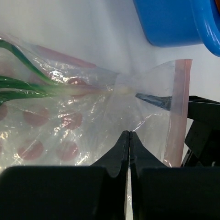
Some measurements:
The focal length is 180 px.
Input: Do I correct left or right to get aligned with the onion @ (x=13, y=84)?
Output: left
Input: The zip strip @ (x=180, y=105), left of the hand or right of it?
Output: right
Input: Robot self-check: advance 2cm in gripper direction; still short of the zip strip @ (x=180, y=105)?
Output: yes
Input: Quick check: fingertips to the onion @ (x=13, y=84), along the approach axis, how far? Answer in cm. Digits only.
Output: 6.1
